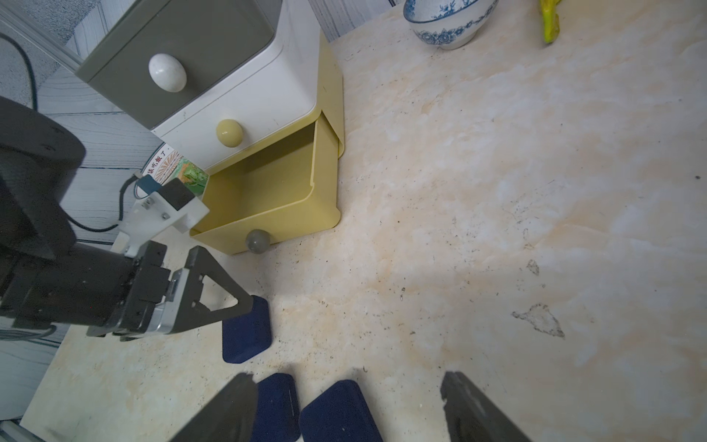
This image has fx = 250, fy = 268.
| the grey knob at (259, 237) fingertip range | 23 centimetres |
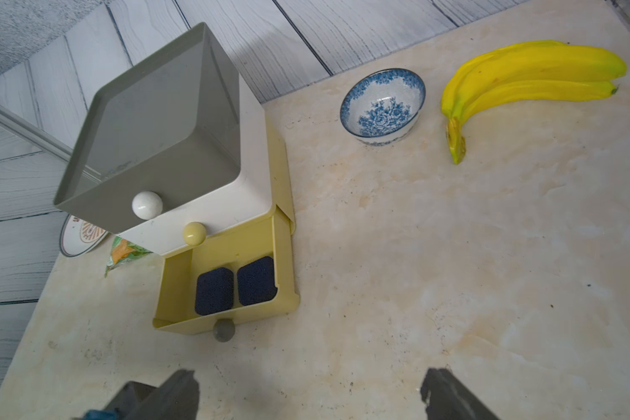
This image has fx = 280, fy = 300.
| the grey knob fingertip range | 30 centimetres |
